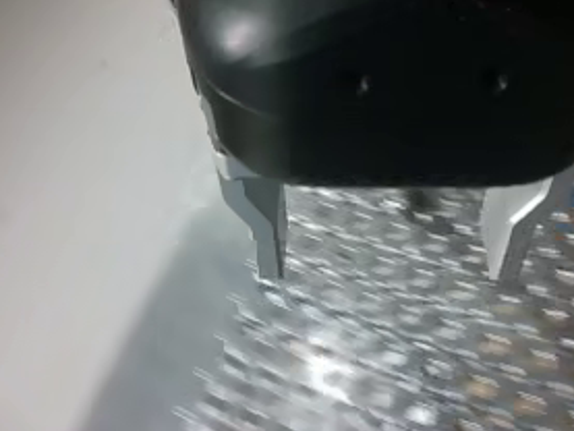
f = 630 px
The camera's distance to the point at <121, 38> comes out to 44.2 centimetres.
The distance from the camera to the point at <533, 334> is 26.9 centimetres.
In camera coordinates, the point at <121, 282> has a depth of 34.6 centimetres.
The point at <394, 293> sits 29.7 centimetres from the camera.
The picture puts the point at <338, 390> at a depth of 28.2 centimetres.
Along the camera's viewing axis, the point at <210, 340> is 31.3 centimetres out.
